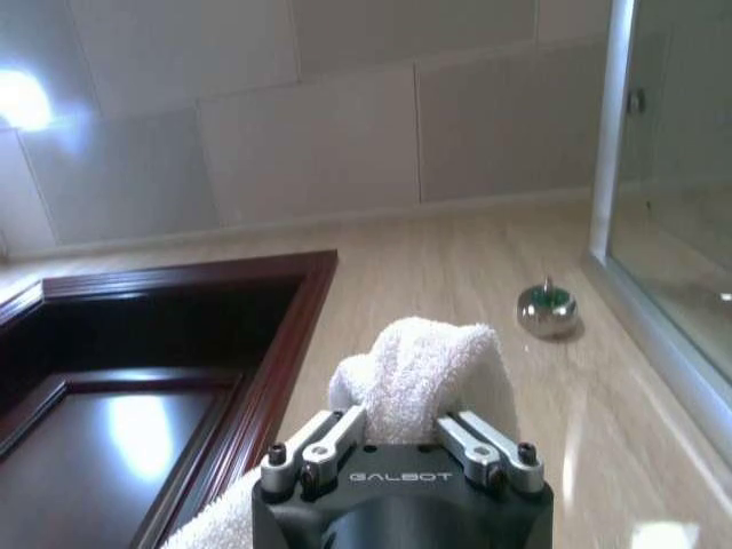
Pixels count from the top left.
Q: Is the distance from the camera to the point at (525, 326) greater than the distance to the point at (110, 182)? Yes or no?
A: no
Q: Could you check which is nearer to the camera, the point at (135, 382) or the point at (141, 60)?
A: the point at (135, 382)
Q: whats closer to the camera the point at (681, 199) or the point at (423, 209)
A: the point at (681, 199)
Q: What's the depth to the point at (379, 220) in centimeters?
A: approximately 107.9 cm
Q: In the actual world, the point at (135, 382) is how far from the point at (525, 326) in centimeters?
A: approximately 82.6 cm
